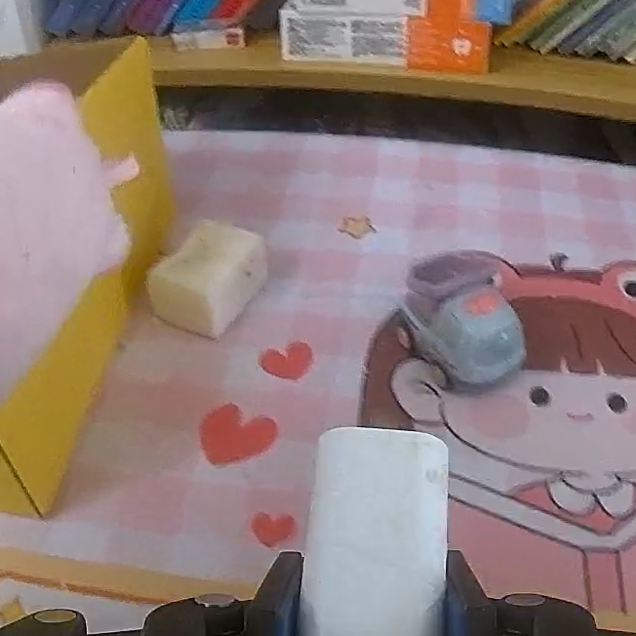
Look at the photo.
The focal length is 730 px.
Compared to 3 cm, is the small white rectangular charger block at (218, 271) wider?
yep

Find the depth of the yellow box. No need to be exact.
The distance from the camera to the yellow box comes out to 26 cm.

